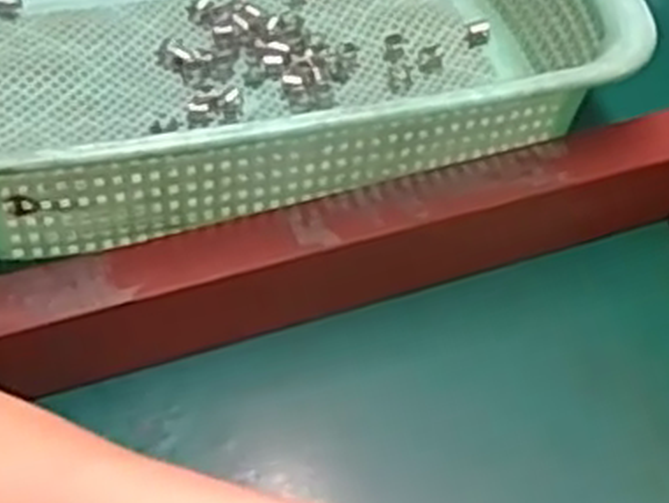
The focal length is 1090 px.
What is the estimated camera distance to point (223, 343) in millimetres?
401

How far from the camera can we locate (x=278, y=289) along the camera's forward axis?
15.36 inches

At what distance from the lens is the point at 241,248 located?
0.38 metres

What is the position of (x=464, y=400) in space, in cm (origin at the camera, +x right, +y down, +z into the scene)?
(4.7, 5.3, 39.2)

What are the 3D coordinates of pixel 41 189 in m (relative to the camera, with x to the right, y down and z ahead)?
(-0.097, -0.021, 0.369)

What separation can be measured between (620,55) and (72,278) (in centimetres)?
21.0

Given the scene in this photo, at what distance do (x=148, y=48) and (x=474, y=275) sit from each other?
192 mm

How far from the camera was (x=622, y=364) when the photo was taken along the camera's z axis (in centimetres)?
40.5

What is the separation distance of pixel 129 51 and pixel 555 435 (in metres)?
0.26

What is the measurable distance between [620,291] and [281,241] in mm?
140

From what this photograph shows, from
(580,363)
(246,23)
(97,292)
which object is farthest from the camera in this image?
(246,23)

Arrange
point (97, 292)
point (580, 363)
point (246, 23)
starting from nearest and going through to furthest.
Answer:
point (97, 292) < point (580, 363) < point (246, 23)

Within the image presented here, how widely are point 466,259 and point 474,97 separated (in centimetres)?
7.1

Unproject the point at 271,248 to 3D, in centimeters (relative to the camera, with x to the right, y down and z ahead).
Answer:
(-2.2, -0.1, 38.3)

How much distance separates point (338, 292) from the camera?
1.333 feet

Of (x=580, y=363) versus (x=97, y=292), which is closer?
(x=97, y=292)

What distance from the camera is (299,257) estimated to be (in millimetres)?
383

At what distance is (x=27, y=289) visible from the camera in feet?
1.21

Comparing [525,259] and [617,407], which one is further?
[525,259]

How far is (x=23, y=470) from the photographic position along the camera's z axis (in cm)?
30.6

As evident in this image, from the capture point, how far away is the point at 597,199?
425 millimetres

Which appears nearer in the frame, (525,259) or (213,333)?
(213,333)

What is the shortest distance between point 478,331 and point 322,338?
6.0 centimetres
